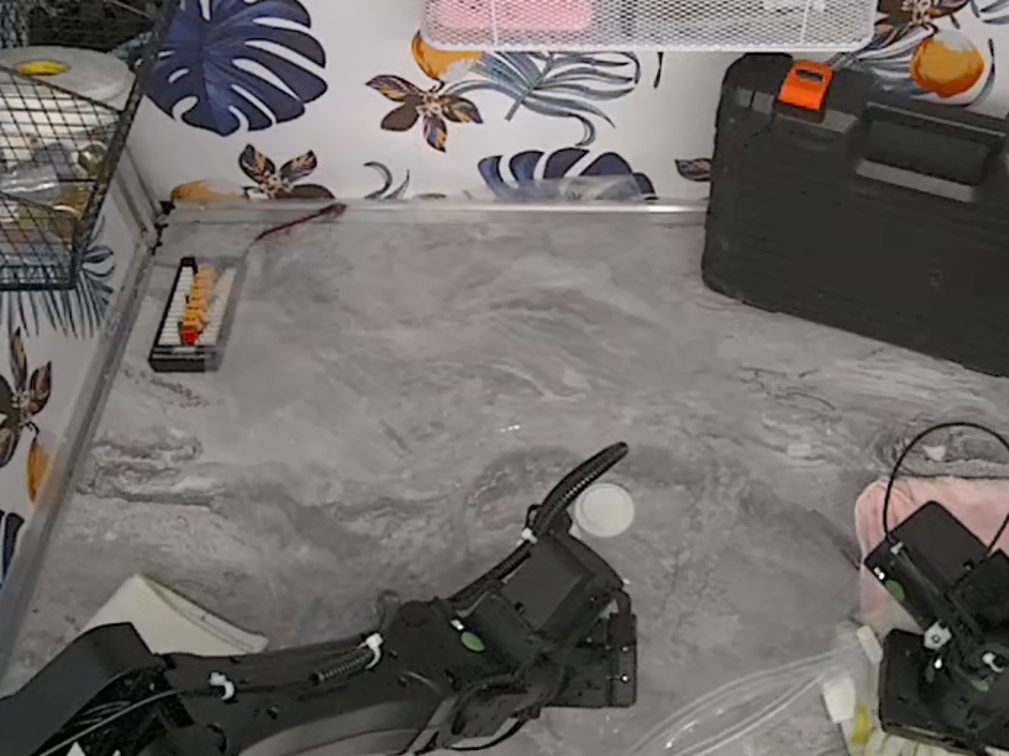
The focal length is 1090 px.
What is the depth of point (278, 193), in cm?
126.7
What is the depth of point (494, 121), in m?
1.184
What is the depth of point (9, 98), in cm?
80.9
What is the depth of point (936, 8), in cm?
106.9
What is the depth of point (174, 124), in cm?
118.4
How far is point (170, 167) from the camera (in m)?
1.226
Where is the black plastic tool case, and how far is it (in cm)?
(1000, 244), 93.6 cm
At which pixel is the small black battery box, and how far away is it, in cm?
(192, 324), 111.2 cm
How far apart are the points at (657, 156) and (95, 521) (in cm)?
68.2
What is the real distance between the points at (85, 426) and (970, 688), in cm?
88.2
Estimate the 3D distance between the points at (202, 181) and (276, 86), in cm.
17.3
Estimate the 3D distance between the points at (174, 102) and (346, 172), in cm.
19.6
